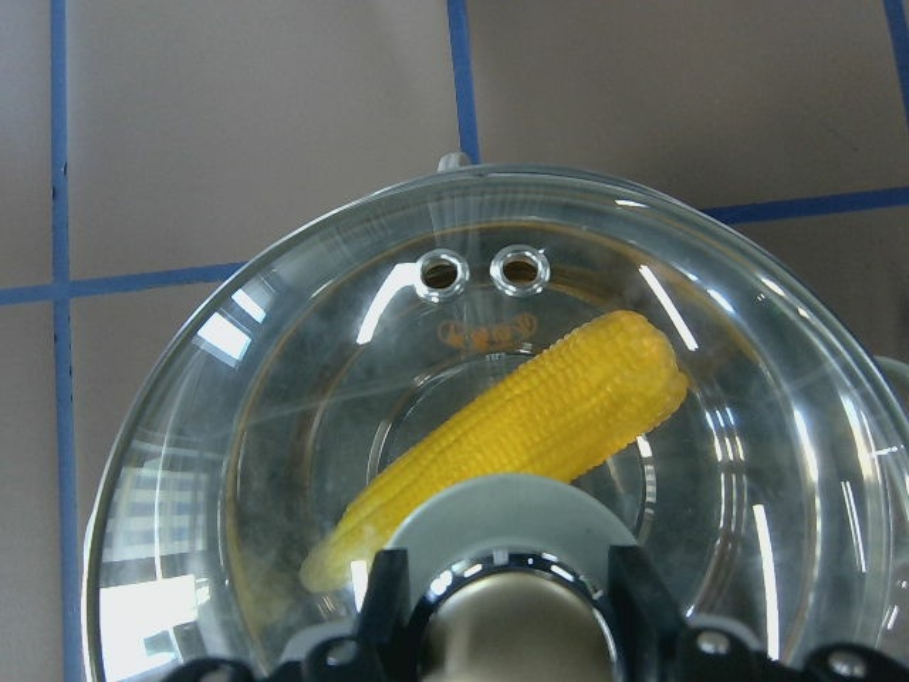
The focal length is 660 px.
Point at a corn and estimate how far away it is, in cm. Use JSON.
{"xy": [607, 382], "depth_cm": 25.4}
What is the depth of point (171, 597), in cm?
21.8
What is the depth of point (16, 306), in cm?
38.5
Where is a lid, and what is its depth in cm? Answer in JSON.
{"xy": [764, 500], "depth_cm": 24.5}
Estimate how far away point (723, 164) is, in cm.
35.6
